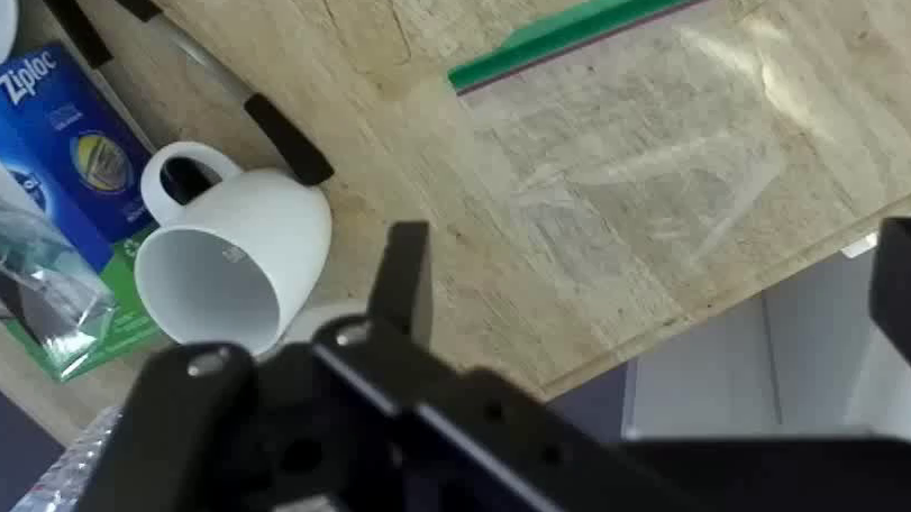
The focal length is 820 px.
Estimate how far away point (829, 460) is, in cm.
9.2
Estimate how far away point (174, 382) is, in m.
0.103
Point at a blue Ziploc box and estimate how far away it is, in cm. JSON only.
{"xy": [10, 170], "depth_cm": 50.3}
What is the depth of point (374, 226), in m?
0.568
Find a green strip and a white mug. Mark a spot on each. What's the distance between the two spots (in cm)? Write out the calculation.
Green strip: pixel (609, 12), depth: about 46.8 cm
White mug: pixel (200, 293), depth: about 51.6 cm
Offset across the image: about 30.0 cm
Depth offset = 51.6 - 46.8 = 4.8 cm
Total distance = sqrt(offset across the image^2 + depth offset^2) = sqrt(30.0^2 + 4.8^2) = 30.4 cm
